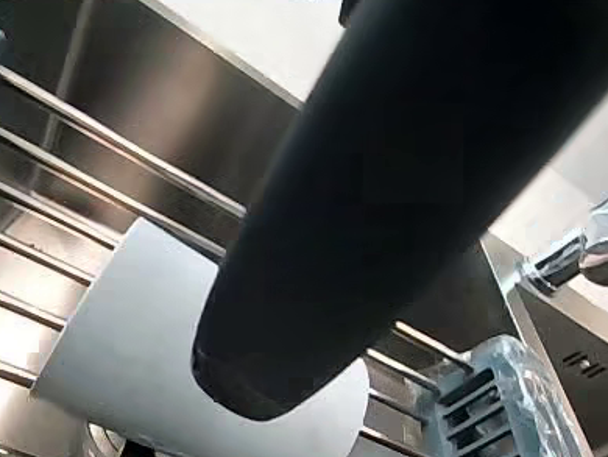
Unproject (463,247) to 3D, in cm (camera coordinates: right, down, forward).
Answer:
(1.6, 0.2, 4.6)

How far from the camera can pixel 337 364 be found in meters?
0.06

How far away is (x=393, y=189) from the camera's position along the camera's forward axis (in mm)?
41

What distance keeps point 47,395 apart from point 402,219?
0.08 meters

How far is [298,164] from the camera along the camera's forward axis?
40mm

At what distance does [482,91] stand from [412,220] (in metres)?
0.01

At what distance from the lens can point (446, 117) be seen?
42 mm

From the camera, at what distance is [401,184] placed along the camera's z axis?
1.62 inches

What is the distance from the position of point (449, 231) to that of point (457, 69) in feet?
0.04

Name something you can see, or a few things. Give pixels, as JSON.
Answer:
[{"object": "cup", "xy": [137, 354]}]

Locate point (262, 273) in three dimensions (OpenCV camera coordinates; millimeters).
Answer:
(-4, 5, 47)

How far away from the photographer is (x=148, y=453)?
0.11 m

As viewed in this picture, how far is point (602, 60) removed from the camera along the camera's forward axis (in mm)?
41

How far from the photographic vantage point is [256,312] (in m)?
0.05

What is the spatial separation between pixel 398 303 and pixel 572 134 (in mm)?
22
